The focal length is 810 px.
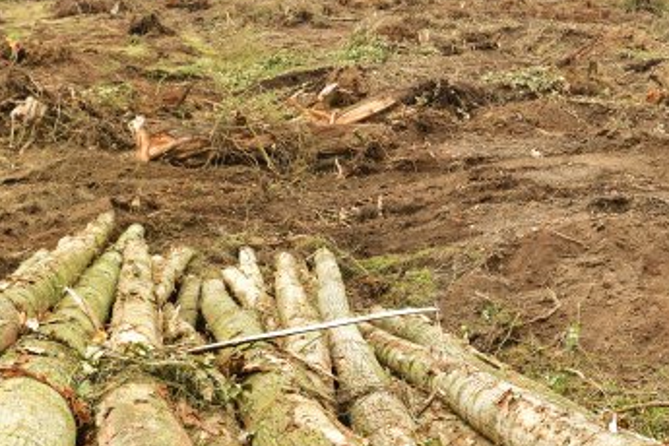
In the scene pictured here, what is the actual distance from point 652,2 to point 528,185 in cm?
1629

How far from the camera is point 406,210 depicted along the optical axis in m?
8.21

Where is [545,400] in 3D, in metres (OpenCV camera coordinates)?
(0.93, 0.78, 3.56)

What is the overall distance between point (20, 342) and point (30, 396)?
0.91 m

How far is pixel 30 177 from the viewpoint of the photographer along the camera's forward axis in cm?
985

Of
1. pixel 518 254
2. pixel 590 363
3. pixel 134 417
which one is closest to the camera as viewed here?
pixel 134 417

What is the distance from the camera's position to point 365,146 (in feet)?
32.2

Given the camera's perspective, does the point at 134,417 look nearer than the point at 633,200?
Yes

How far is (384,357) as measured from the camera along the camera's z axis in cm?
497

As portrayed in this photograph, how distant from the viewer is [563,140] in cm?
995

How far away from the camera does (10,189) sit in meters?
9.47

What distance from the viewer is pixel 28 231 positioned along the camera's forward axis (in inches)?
315

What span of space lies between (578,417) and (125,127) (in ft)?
29.9

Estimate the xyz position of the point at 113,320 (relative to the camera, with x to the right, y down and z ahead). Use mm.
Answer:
(-1240, 541, 5176)

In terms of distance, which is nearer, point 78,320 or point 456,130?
point 78,320

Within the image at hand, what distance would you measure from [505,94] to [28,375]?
9.58 meters

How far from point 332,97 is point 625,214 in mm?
5866

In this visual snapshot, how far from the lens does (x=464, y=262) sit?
6688mm

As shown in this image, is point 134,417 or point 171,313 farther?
point 171,313

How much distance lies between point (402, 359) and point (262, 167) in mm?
5451

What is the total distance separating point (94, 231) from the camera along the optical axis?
748 cm

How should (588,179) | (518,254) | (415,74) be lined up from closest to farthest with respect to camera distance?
(518,254)
(588,179)
(415,74)

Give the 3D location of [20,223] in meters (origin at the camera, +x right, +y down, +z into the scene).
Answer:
(-2.80, -0.04, 8.20)
